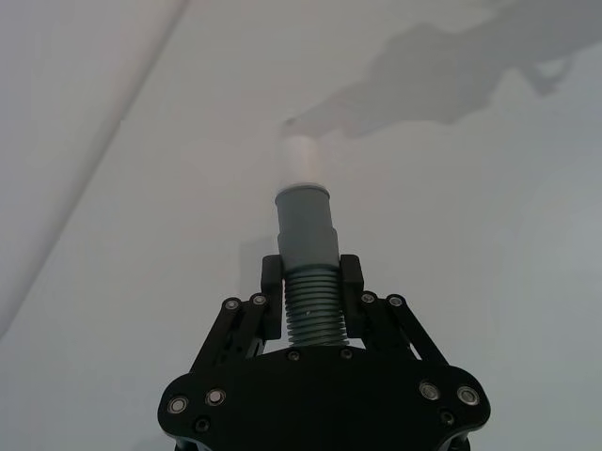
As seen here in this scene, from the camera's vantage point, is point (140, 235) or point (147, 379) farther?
point (140, 235)

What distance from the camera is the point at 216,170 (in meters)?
0.295

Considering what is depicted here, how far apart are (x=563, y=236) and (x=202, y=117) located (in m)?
0.283

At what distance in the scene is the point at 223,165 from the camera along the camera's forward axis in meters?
0.296

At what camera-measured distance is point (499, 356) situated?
20.9 centimetres

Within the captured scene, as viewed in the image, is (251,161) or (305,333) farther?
(251,161)

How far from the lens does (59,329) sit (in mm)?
267

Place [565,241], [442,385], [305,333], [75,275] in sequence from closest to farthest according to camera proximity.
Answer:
[442,385]
[305,333]
[565,241]
[75,275]

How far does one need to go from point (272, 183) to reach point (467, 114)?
15.4 cm

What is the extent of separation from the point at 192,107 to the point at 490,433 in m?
0.321

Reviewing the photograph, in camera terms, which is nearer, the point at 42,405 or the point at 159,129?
the point at 42,405

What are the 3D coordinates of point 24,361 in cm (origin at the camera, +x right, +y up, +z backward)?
(-19.7, -9.6, -26.2)

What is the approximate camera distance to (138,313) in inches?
10.25

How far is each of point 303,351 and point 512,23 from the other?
309 millimetres

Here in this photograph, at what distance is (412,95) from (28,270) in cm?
33.7

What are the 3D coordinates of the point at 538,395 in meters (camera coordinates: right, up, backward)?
(0.128, -0.091, -0.197)

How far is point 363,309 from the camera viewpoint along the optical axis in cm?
14.0

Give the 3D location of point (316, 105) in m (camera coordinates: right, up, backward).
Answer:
(0.014, 0.100, -0.305)

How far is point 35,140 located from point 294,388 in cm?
36.1

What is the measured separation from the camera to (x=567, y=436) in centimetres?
18.7

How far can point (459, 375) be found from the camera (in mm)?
99

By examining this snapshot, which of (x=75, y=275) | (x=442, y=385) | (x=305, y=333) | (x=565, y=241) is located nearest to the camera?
(x=442, y=385)

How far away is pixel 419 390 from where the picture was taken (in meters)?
0.095
